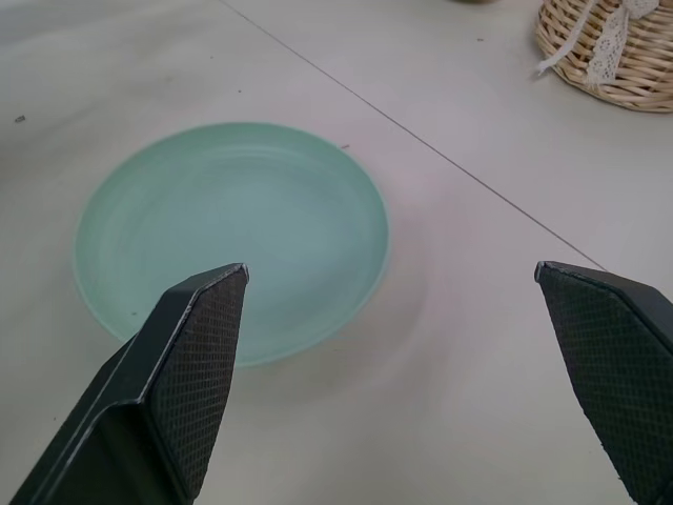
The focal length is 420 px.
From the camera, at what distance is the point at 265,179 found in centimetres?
31.4

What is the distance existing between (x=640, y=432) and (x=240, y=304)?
0.080 metres

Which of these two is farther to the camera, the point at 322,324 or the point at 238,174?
the point at 238,174

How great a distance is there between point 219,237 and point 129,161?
0.262ft

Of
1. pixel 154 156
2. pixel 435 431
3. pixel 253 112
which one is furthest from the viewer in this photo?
pixel 253 112

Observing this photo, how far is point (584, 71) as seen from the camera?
0.407 m

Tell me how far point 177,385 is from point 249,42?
45.1 centimetres

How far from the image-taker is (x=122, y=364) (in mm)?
62

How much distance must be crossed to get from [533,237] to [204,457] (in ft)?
0.999

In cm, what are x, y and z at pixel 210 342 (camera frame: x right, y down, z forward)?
(-2.2, 1.7, 7.8)

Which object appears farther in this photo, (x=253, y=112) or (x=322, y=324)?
(x=253, y=112)

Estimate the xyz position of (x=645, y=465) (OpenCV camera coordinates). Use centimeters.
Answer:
(5.1, 3.5, 6.7)

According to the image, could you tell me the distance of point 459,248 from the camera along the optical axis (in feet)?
0.986

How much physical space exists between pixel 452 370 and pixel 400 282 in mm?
65

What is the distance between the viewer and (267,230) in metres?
0.291

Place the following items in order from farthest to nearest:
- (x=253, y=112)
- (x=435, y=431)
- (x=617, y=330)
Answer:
(x=253, y=112) > (x=435, y=431) > (x=617, y=330)

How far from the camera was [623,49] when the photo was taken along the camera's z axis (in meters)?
0.378

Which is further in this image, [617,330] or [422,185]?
[422,185]

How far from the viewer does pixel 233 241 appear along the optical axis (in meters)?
0.284

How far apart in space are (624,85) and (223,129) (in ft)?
1.261

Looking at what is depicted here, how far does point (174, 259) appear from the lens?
0.272 meters

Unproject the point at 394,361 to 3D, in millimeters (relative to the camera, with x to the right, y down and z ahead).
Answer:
(37, 64, 243)

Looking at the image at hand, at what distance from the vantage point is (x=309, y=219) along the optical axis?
0.298 meters
